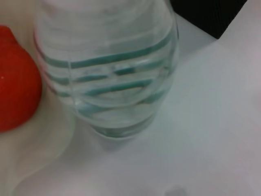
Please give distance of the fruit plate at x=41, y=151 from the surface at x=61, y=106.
~0.039 meters
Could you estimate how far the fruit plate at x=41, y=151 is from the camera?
Looks like 0.199 meters.
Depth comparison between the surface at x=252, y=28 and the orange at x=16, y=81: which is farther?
The surface at x=252, y=28 is further away.
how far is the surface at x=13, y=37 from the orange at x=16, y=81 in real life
Somewhere around 0.058 meters.
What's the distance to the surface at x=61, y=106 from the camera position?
That's 0.205 meters.
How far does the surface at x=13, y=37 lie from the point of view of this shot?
I'd estimate 0.210 meters.
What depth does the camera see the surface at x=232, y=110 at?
The depth is 0.207 meters.
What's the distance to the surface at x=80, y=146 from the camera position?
It's 0.202 meters away.
